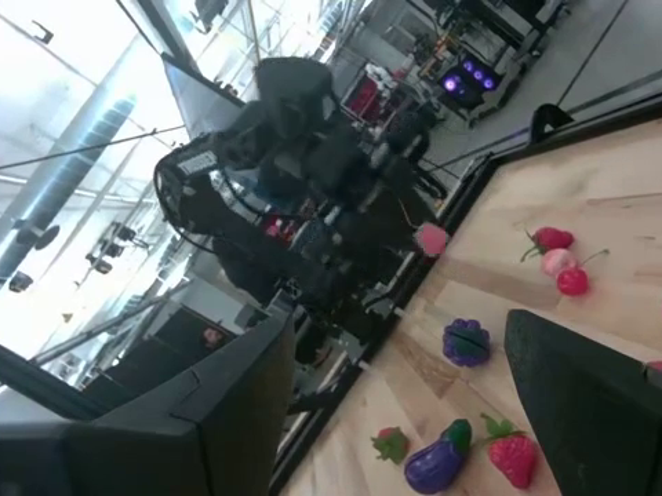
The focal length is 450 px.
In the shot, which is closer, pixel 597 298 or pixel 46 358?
pixel 597 298

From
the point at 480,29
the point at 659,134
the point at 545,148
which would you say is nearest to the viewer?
the point at 659,134

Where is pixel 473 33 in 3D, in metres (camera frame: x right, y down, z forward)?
(1.458, -2.187, 4.469)

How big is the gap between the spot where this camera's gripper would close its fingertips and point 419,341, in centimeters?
53.6

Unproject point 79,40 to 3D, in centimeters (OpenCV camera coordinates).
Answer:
(-180.0, -149.0, 331.8)

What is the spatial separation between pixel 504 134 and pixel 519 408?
3778 millimetres

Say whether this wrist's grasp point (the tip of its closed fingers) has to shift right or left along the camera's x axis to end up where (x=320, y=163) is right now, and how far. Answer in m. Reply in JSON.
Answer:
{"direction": "left", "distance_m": 0.027}

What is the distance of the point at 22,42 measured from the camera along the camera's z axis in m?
3.00

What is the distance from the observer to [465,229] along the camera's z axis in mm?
726

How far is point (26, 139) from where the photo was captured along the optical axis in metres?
3.43

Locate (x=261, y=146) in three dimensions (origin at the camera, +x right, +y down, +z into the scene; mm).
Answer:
(-74, -109, 490)

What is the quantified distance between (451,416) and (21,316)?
4.62m

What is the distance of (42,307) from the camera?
4121 millimetres

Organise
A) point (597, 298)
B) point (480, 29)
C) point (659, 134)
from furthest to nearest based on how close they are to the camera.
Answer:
point (480, 29) → point (659, 134) → point (597, 298)

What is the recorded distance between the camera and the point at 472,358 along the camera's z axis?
0.43 metres

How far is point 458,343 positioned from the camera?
433mm

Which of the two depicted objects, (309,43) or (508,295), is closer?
(508,295)

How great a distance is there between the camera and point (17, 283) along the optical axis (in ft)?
12.93

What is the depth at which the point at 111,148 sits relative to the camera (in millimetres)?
4163

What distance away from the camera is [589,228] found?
0.42m

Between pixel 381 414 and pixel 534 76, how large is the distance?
13.596 feet

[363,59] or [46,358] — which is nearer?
[46,358]

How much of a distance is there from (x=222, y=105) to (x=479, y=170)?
0.63 meters

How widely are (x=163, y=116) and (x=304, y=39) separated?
164.2 centimetres

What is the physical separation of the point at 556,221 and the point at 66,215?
4.43m

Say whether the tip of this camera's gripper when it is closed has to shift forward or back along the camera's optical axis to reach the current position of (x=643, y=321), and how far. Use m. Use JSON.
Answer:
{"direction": "forward", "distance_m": 0.186}

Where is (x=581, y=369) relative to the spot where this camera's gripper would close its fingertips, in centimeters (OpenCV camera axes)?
(2.5, 0.2, -3.5)
